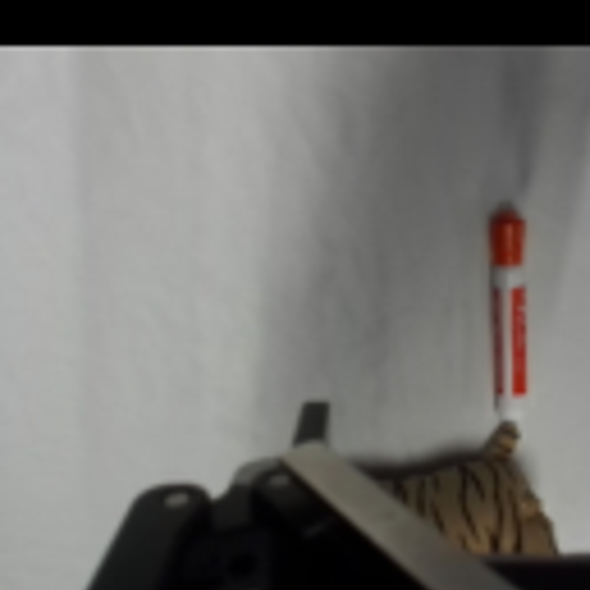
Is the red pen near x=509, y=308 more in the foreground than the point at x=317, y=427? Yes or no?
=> no
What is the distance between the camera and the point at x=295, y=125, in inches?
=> 12.2 inches
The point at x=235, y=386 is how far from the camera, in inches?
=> 13.8 inches
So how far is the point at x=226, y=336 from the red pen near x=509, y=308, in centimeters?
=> 16.9 centimeters
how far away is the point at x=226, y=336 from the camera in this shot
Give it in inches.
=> 13.6 inches
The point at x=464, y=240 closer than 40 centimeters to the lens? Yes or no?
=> yes
